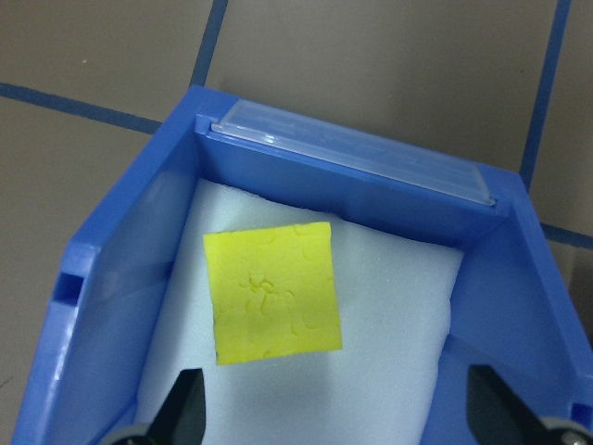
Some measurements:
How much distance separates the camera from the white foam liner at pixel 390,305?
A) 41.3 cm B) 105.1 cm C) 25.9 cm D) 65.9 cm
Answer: C
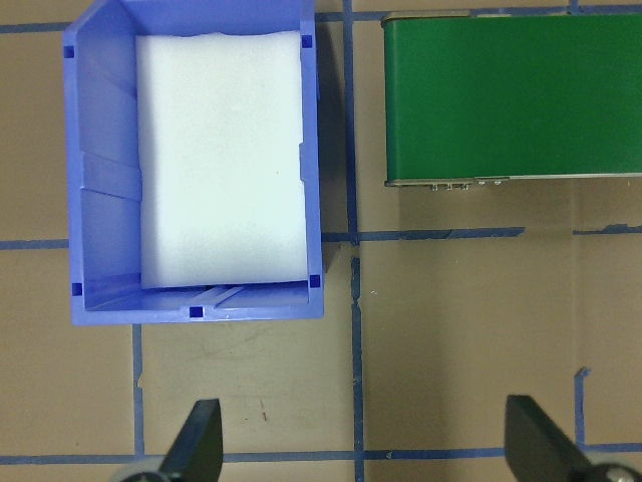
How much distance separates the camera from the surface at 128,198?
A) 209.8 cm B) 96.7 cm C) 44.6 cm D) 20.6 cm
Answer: C
